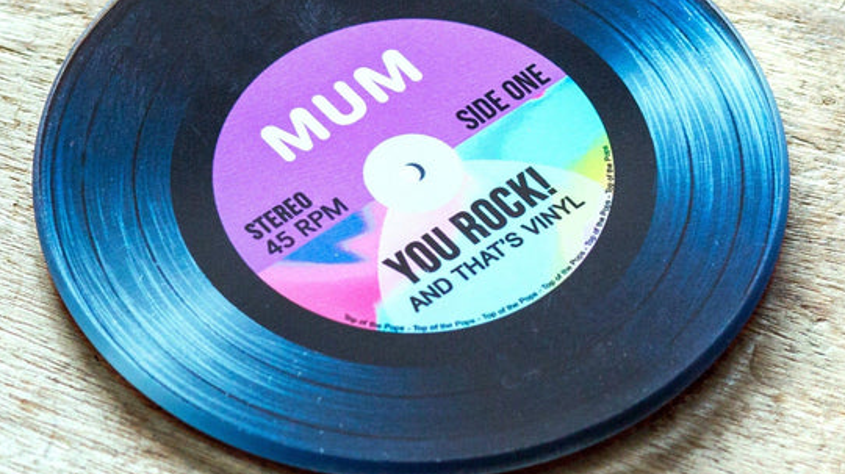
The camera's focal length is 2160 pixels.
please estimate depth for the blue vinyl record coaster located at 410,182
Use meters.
0.290 m
